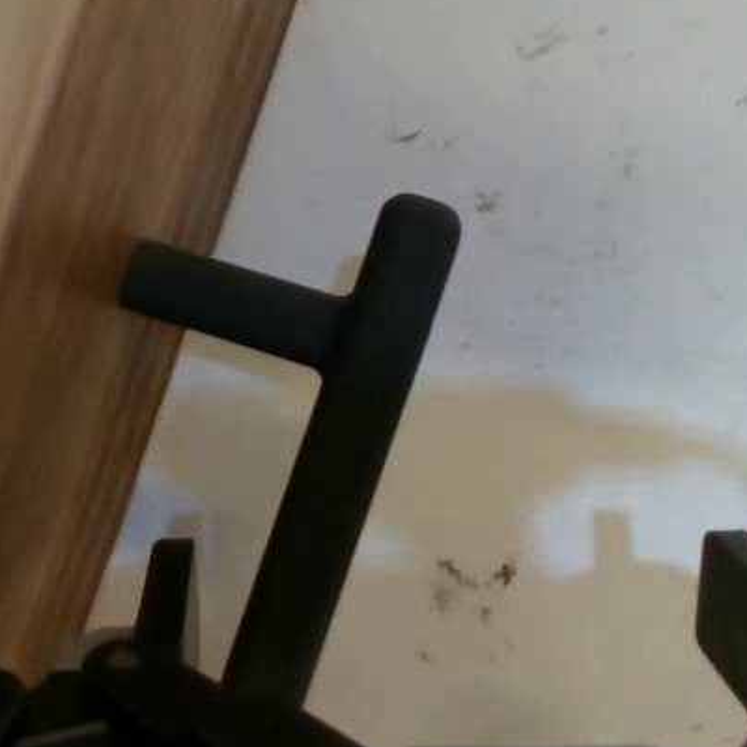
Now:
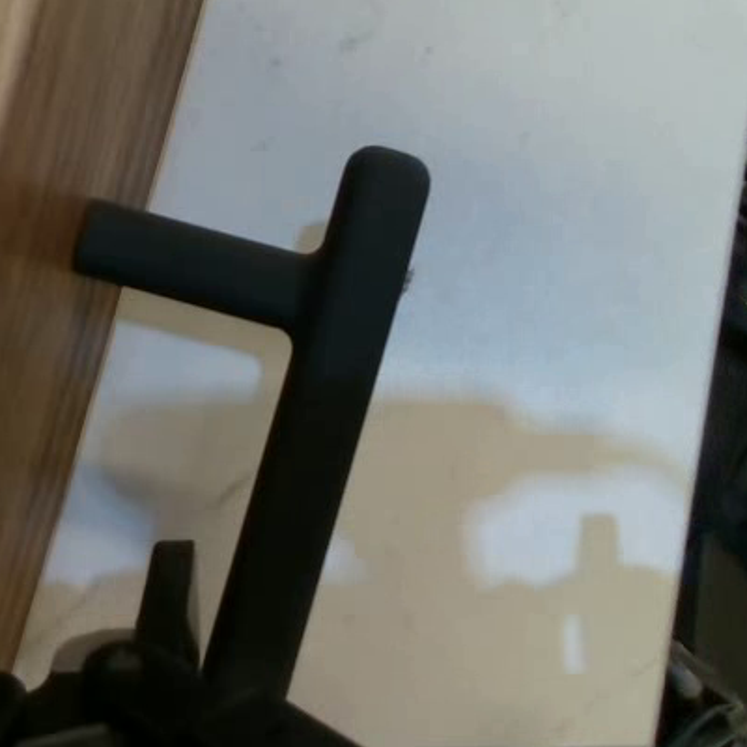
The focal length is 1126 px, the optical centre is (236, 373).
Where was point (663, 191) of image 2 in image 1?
out of view
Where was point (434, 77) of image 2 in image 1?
out of view
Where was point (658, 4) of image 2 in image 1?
out of view
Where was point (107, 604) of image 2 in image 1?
out of view
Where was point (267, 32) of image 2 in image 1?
out of view
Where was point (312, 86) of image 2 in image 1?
out of view
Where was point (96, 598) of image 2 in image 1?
out of view
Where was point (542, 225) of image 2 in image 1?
out of view
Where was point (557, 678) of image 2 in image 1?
out of view
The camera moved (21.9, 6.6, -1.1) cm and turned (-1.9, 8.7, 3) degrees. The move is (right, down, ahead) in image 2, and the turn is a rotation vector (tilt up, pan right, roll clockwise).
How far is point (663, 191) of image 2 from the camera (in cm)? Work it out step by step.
Same point in image 1: out of view, so can't triangulate
Estimated depth: about 25.1 cm
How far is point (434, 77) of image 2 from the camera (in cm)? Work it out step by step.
Same point in image 1: out of view, so can't triangulate
Estimated depth: about 25.7 cm
